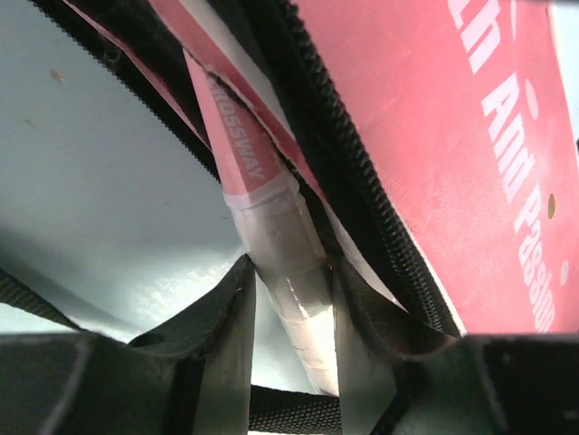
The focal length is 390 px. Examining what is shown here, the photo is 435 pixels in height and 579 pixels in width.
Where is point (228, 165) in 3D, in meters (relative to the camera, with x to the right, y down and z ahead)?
(-0.019, -0.016, 0.121)

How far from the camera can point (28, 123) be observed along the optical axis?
115 millimetres

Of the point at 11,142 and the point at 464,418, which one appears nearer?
the point at 464,418

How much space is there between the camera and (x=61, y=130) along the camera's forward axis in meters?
0.120

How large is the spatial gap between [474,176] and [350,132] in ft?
0.274

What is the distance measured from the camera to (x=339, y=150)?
0.386ft

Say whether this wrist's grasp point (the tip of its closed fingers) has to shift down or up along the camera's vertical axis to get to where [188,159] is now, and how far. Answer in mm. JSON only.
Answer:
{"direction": "up", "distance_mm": 39}

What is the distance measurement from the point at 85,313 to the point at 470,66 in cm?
17.9

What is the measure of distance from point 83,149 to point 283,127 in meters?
0.064

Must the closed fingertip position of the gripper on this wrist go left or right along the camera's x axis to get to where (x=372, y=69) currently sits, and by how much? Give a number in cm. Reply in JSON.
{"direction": "right", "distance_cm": 2.6}

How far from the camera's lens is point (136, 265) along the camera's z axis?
0.465 ft

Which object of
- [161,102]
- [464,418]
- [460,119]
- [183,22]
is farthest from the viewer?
[460,119]

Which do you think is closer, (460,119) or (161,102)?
(161,102)

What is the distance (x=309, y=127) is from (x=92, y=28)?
70 millimetres

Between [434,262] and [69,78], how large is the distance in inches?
5.86

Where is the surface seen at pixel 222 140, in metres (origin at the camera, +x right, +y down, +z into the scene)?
(-0.020, -0.023, 0.117)

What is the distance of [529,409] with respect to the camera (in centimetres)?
3.0

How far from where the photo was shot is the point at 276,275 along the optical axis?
132 millimetres

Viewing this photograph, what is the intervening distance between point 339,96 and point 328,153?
0.67 inches

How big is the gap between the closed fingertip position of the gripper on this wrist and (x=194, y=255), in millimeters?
39

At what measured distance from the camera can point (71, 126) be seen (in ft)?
0.395

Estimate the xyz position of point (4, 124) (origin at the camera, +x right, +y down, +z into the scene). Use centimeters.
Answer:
(-8.2, -2.7, 11.3)

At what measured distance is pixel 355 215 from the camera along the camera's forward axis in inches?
5.09

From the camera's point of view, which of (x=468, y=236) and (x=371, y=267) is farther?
(x=468, y=236)

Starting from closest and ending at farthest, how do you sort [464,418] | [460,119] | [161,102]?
1. [464,418]
2. [161,102]
3. [460,119]

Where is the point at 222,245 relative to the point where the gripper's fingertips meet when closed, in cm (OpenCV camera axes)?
(-2.9, -0.7, 0.5)

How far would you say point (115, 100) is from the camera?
0.404ft
